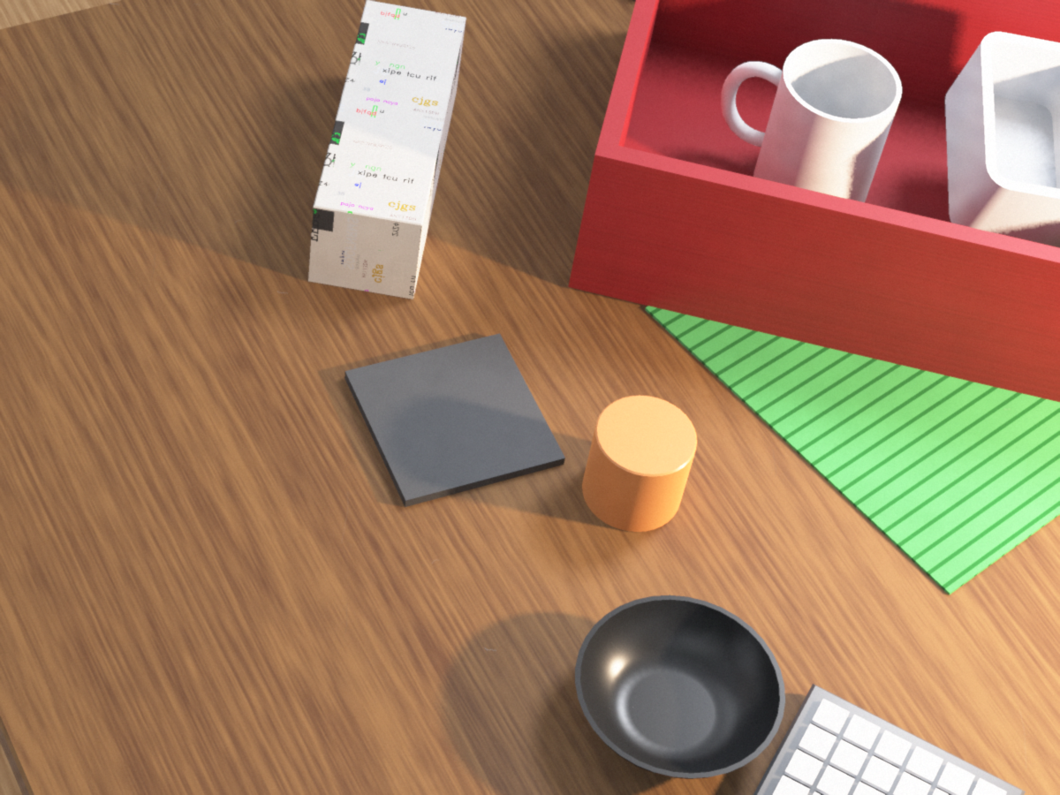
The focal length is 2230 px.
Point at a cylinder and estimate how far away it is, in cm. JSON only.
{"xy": [639, 463], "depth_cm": 128.6}
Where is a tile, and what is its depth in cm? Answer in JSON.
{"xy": [453, 420], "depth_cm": 135.4}
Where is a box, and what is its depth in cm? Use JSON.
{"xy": [386, 150], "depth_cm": 140.3}
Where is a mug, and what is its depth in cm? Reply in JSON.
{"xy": [813, 134], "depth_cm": 143.6}
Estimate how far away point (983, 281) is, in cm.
136.2
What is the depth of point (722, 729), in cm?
124.2
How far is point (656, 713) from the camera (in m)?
1.243
